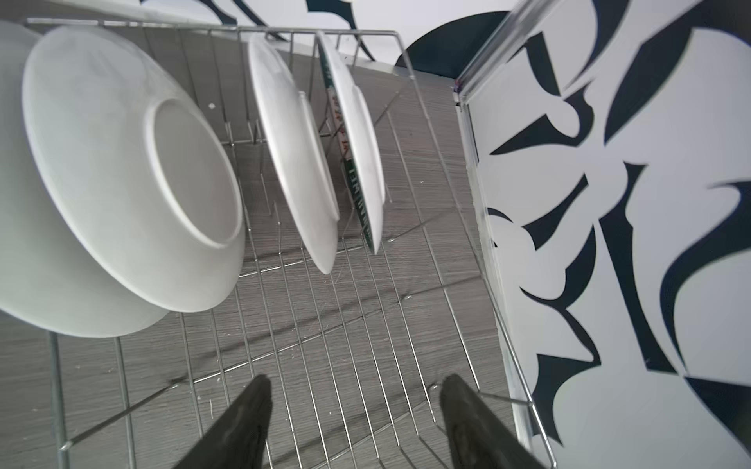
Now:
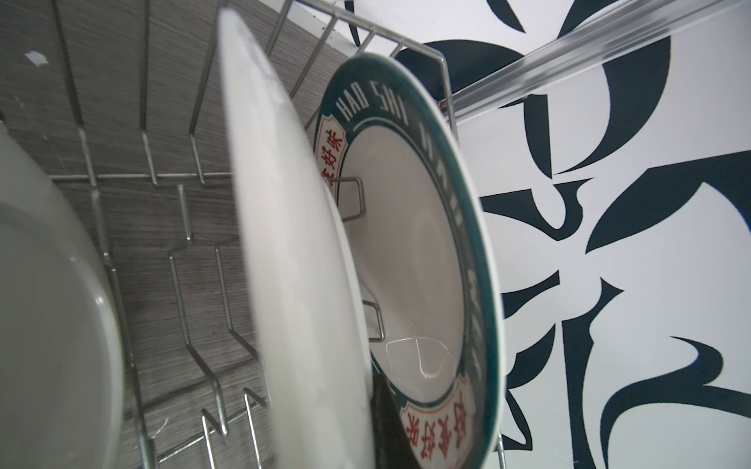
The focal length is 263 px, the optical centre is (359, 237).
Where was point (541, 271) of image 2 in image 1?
[569, 181]
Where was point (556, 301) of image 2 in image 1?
[588, 202]
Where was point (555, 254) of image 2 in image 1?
[578, 159]
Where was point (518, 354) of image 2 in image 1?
[566, 270]
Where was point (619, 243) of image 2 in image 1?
[632, 122]
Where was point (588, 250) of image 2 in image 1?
[606, 141]
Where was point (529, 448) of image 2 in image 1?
[598, 363]
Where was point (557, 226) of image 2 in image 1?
[575, 134]
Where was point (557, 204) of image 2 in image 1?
[570, 115]
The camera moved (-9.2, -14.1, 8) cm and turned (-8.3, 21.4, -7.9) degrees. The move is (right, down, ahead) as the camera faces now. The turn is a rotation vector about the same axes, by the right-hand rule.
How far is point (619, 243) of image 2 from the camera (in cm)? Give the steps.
In image 1: (632, 122)
Lens distortion: small
Corrected for the turn = (632, 122) rotated by (8.3, -21.4, 7.9) degrees = (500, 136)
Disparity in x = 500 − 619 = -119 px
Pixels from centre = 500 − 359 = 141 px
Depth = (focal length × move right − pixels from centre × move ahead) ÷ disparity = (263 × (-9.2) − 141 × 8) ÷ (-119) = (-2419.6 − 1128) ÷ (-119) = -3547.6 ÷ (-119) = 29.8 cm
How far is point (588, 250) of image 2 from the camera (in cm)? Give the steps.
In image 1: (606, 141)
Lens distortion: small
Corrected for the turn = (606, 141) rotated by (8.3, -21.4, 7.9) degrees = (481, 146)
Disparity in x = 481 − 588 = -107 px
Pixels from centre = 481 − 359 = 122 px
Depth = (focal length × move right − pixels from centre × move ahead) ÷ disparity = (263 × (-9.2) − 122 × 8) ÷ (-107) = (-2419.6 − 976) ÷ (-107) = -3395.6 ÷ (-107) = 31.7 cm
